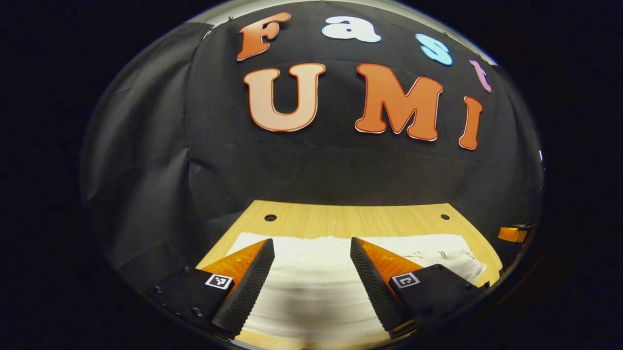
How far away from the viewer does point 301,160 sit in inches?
26.07

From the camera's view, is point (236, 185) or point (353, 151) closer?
point (353, 151)

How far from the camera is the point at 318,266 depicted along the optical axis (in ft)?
1.348

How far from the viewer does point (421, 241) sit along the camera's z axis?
465mm

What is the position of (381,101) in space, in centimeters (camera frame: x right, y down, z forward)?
(25.7, -31.3, 45.5)

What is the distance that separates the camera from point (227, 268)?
84 mm

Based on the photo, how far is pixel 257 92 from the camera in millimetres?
525

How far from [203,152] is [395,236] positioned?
966 mm

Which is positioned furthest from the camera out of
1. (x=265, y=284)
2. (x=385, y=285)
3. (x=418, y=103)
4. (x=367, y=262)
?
(x=418, y=103)

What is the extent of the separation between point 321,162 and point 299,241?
0.371 meters

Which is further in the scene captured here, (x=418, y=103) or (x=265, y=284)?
(x=418, y=103)

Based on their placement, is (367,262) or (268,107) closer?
(367,262)

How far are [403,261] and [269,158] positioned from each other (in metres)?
0.670

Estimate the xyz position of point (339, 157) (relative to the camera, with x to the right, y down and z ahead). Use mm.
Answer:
(119, -98, 622)

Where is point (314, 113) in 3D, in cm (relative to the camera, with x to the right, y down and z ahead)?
(1.6, -27.6, 53.5)

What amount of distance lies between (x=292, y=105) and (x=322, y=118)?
0.129 meters

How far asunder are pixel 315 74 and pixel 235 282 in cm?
64.5

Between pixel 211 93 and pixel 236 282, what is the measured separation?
0.807 meters

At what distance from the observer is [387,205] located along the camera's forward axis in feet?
2.414

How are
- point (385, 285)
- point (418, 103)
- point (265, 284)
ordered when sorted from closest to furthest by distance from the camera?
point (385, 285) → point (265, 284) → point (418, 103)

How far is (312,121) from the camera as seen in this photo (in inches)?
21.88

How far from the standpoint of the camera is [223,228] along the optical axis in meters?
0.747

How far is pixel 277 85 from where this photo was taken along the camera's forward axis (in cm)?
50.3
